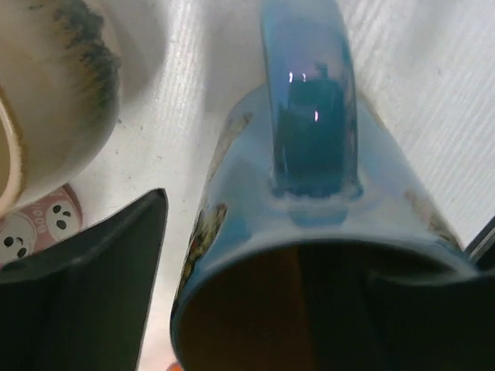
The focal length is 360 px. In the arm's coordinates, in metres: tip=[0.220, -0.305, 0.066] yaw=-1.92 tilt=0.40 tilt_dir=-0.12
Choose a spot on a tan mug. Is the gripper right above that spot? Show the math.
Tan mug: pixel (35, 48)
Spot straight below the gripper: (240, 147)
Gap right in the picture: about -0.049 m
Gap up in the picture: about 0.066 m
Picture right, in the arm's axes = (cos(yaw), sin(yaw)) = (cos(-1.92), sin(-1.92)) = (-0.342, -0.940)
Picture up, in the arm's axes = (-sin(yaw), cos(yaw)) = (0.940, -0.342)
Move = gap right * picture right + gap up * picture up = -0.049 * (-0.342, -0.940) + 0.066 * (0.940, -0.342) = (0.079, 0.023) m
Goal = tip + move = (0.220, -0.305) + (0.079, 0.023) = (0.299, -0.282) m
Length of the move = sqrt(0.079^2 + 0.023^2) = 0.082 m
Lined up (within 0.02 m)? 0.082 >= 0.02, so no
